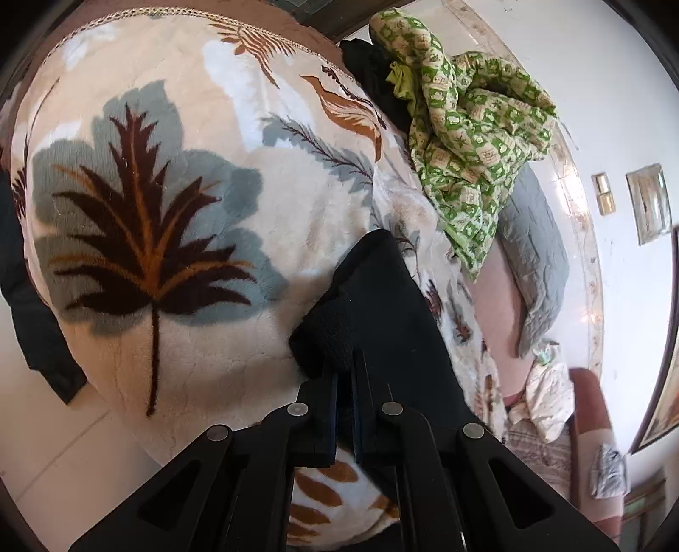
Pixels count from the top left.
### In this image, which is closer: pixel (413,96) or pixel (390,350)?
pixel (390,350)

### What's the depth to pixel (322,212)? (in cm) Digits only.
17.8

### How much distance separates the camera from pixel (232,413)? (in cm) Digits only.
10.2

### Could you tell me how far apart pixel (232,413) and pixel (322,212) really are? (in cm) Digits only.
13.8

### what depth is pixel (461,88) at
(in cm) Digits only.
45.0

### Can you tell how far pixel (462,331) is from the camera? (in cm) Digits only.
45.9

### What is the distance between the camera and pixel (228,162)? (in cm) Digits only.
12.7

